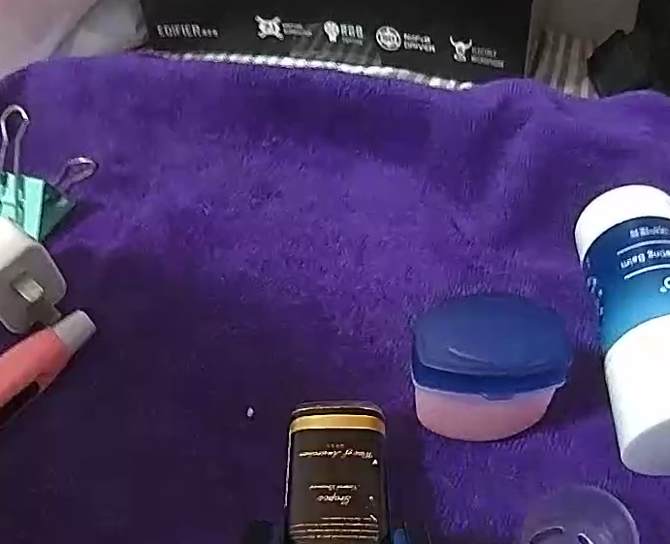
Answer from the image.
Question: Need depth of the point at column 500, row 184 from the camera. I need it in millimeters. Digits only.
Answer: 190

Question: Depth difference? the point at column 384, row 261 vs. the point at column 325, row 514. I need it in millimeters. Digits only.
Answer: 72

Question: What's the spatial distance between the point at column 318, row 529 and the point at column 552, row 229, in millimeters? Digits only.
Answer: 121

Question: nearer the camera? the point at column 552, row 229 or the point at column 43, row 528
Answer: point at column 43, row 528

